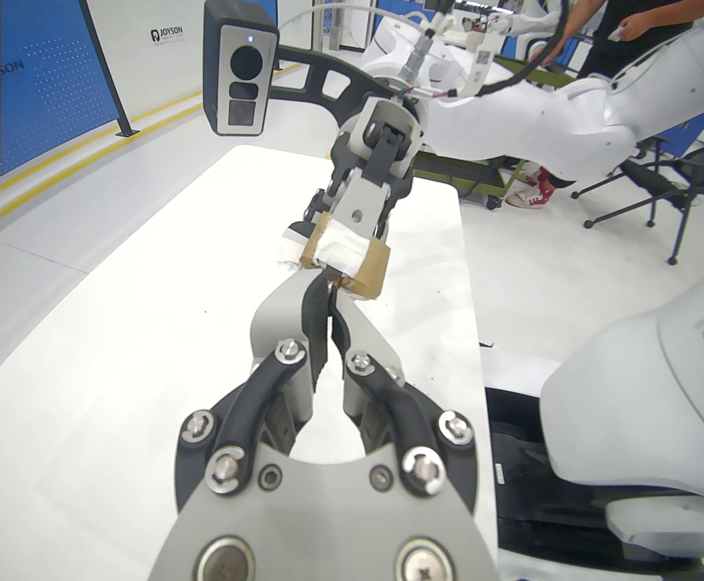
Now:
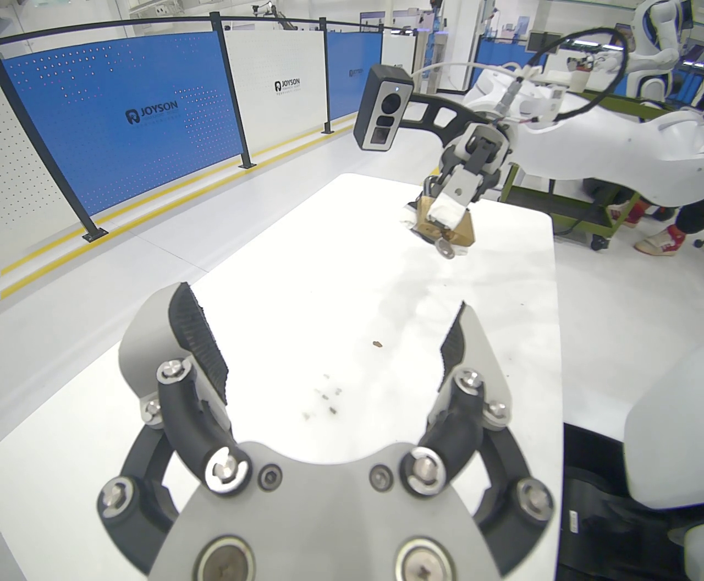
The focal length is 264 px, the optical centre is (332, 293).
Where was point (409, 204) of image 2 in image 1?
[293, 227]
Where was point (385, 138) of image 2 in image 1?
[251, 117]
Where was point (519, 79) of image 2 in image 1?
[429, 33]
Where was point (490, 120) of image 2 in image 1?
[394, 91]
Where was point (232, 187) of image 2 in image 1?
[111, 161]
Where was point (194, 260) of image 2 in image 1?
[70, 261]
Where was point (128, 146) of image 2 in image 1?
out of view
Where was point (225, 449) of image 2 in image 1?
on the gripper
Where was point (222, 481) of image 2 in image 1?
on the gripper
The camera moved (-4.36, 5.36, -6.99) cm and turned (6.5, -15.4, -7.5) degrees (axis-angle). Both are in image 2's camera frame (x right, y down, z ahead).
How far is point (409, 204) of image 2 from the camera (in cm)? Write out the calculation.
Same point in image 1: (293, 227)
Lens distortion: small
Corrected for the turn = (293, 227) rotated by (-6.5, 15.4, 7.5) degrees = (371, 258)
Disparity in y = 258 - 204 = 54 px
Pixels from centre = 258 - 293 = -35 px
Depth = (focal length * move down - pixels from centre * move ahead) / disparity = (264 * 5.36 - (-35) * (-6.99)) / 54 = (1415.04 - 244.65) / 54 = 1170.39 / 54 = 21.7 cm
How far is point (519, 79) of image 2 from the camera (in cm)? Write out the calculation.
Same point in image 1: (429, 33)
Lens distortion: too large to triangulate
Depth ≈ 22.7 cm
